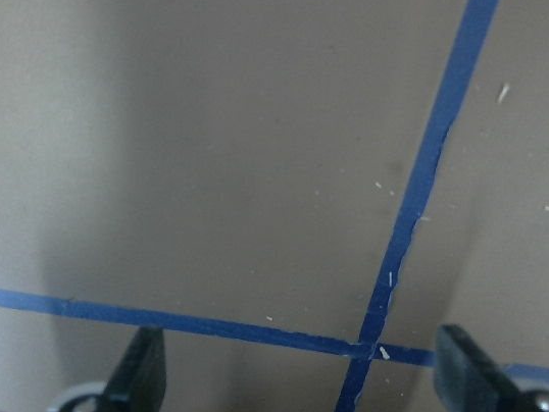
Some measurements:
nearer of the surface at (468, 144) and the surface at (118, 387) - the surface at (118, 387)
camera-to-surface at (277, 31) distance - 0.17 m
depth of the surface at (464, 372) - 0.12 m
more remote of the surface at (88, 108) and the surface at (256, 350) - the surface at (256, 350)
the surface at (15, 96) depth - 0.18 m
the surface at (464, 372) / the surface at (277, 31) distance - 0.12 m
